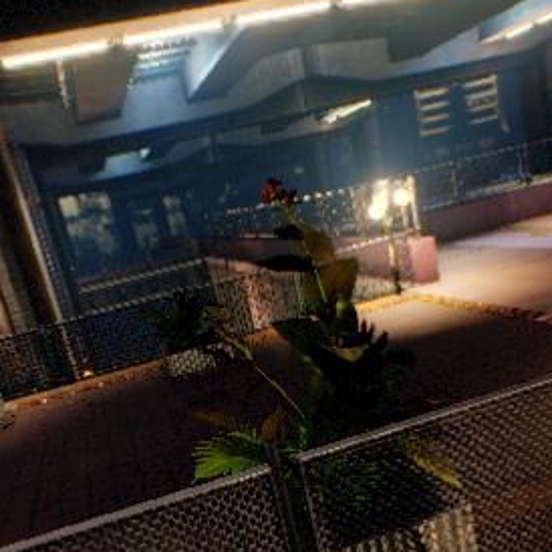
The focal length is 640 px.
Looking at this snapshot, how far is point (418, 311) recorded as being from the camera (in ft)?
38.3

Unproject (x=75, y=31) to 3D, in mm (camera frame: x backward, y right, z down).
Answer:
(-13223, -3833, -4441)

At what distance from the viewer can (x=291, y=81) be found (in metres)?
35.8

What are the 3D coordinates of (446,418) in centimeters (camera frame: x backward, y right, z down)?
(-338, 90, 78)

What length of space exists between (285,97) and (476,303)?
1097 inches

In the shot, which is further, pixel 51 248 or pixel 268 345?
pixel 51 248

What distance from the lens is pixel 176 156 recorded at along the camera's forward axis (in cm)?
6014

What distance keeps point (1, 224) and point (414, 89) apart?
31234 mm

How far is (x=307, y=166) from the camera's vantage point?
8125 cm

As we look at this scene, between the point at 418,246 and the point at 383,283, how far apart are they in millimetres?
1454

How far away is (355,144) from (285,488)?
65.5 metres

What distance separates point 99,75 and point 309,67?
14982mm

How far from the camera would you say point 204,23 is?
14757mm

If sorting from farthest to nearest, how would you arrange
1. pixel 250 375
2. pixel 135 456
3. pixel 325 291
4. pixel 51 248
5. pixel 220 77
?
pixel 51 248 > pixel 220 77 > pixel 250 375 > pixel 135 456 > pixel 325 291

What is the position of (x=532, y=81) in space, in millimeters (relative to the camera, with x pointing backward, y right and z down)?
(-41683, 15109, -10885)

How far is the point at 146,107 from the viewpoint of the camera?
1329 inches

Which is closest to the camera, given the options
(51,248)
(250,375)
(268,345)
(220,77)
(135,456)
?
(135,456)

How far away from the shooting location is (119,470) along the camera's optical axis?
22.6 ft

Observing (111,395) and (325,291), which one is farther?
(111,395)

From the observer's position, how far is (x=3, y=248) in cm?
1225

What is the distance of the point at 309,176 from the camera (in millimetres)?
81348

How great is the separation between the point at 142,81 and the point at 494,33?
732 inches
